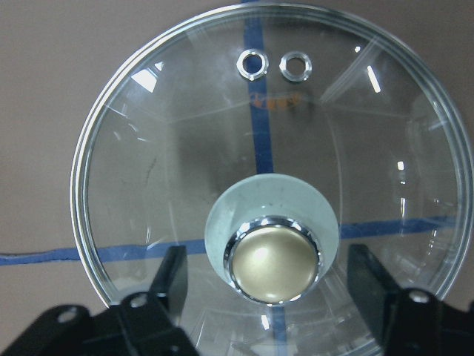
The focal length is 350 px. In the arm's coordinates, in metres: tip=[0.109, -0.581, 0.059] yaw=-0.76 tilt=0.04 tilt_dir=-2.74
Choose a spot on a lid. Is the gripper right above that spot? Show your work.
Lid: at (300, 92)
Where the gripper would land: (268, 261)
Gap right in the picture: about 0.020 m
Gap up in the picture: about 0.074 m
Picture right, in the arm's axes = (cos(yaw), sin(yaw)) = (cos(-0.76), sin(-0.76)) = (0.725, -0.689)
Picture up, in the arm's axes = (-sin(yaw), cos(yaw)) = (0.689, 0.725)
Move = gap right * picture right + gap up * picture up = 0.020 * (0.725, -0.689) + 0.074 * (0.689, 0.725) = (0.065, 0.040) m
New position = tip + move = (0.109, -0.581) + (0.065, 0.040) = (0.174, -0.541) m
Length of the move = sqrt(0.065^2 + 0.040^2) = 0.076 m
Lined up (within 0.02 m)? 0.076 >= 0.02, so no
